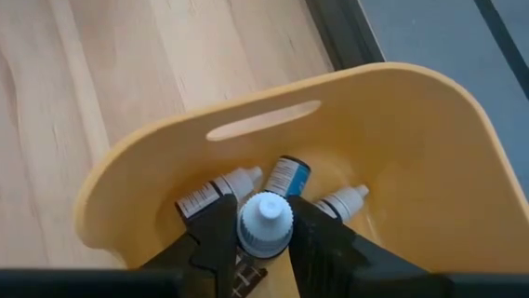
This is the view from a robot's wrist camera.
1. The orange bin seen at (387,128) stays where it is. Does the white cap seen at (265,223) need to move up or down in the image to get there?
up
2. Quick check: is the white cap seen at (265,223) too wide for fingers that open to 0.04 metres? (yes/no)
no
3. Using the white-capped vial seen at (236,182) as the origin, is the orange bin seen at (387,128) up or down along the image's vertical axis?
up
